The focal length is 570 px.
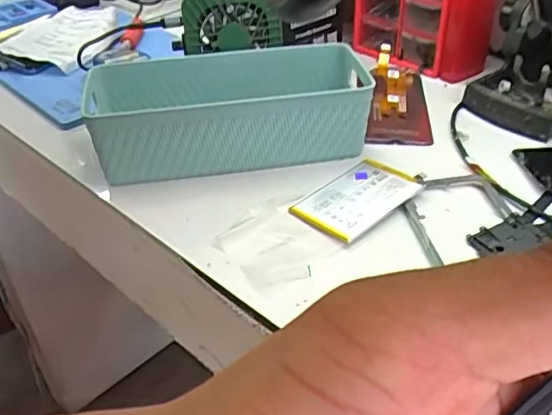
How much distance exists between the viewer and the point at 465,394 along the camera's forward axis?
0.307 ft

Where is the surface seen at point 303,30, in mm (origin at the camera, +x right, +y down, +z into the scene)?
(32, -202, 655)

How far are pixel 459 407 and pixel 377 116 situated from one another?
0.495m

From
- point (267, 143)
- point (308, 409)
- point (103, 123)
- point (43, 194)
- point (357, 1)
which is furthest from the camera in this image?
point (357, 1)

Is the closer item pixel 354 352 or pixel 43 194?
pixel 354 352

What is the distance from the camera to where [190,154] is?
0.486 m

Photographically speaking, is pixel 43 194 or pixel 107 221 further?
pixel 43 194

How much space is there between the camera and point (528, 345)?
89mm

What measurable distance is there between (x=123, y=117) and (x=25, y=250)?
21.79 inches

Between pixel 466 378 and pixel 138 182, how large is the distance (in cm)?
43.0

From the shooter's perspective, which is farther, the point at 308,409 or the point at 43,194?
the point at 43,194

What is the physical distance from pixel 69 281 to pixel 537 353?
37.47 inches

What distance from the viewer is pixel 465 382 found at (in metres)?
0.092

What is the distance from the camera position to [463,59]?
0.626 m

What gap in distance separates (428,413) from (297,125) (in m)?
0.410

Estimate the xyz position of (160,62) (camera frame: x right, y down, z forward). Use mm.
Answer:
(-102, -128, 507)

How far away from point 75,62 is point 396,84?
35.2cm

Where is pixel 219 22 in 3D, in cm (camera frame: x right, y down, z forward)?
(-5.8, -19.0, 58.9)

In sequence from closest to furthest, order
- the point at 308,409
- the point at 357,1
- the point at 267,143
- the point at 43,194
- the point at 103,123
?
the point at 308,409
the point at 103,123
the point at 267,143
the point at 43,194
the point at 357,1

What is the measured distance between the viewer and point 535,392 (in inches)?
3.95

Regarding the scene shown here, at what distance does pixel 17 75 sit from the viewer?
64.0 cm

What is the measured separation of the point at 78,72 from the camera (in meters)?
0.640

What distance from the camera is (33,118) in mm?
579
